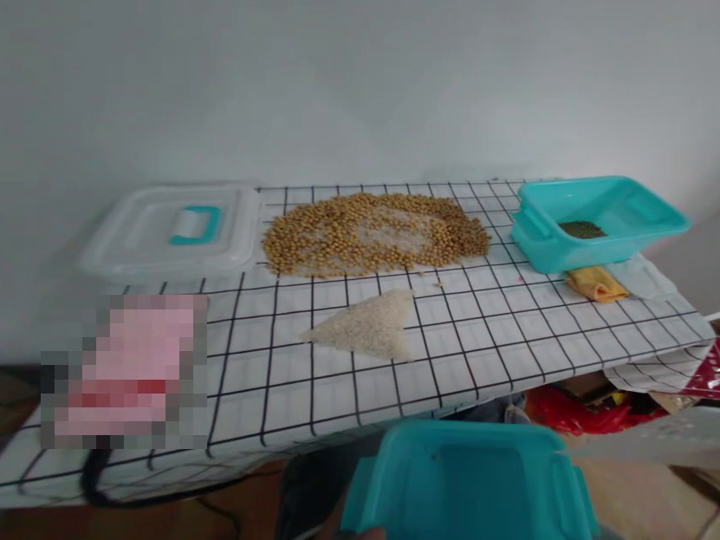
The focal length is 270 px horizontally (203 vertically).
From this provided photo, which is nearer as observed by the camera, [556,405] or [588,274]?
[588,274]

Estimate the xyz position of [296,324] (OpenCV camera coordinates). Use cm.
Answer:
(-6.3, 7.8, 32.8)

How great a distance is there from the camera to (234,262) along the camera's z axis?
15.28 inches

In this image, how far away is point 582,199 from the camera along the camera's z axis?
351mm

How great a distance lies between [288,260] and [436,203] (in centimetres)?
24.5

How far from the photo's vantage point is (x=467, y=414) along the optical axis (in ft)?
1.267

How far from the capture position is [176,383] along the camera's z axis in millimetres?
322

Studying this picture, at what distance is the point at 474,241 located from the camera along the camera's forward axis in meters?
0.369

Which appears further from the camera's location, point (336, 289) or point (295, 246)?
point (295, 246)

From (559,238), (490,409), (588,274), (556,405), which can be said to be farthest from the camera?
(556,405)

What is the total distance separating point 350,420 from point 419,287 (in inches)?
7.54

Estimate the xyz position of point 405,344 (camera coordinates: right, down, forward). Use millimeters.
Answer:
(46, 106, 288)

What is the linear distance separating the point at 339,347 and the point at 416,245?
0.621 feet

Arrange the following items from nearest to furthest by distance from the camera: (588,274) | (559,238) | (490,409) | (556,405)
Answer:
(559,238)
(588,274)
(490,409)
(556,405)

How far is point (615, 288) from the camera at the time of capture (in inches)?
10.38

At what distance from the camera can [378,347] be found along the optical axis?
0.946 feet

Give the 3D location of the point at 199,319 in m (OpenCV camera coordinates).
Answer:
(-0.148, 0.066, 0.335)

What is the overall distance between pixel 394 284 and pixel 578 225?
0.328m

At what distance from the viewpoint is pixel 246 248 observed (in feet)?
1.300

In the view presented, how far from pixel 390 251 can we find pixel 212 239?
20.6 cm

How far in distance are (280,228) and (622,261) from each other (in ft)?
1.592

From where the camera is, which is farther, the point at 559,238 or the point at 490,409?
the point at 490,409

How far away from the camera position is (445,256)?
360 mm
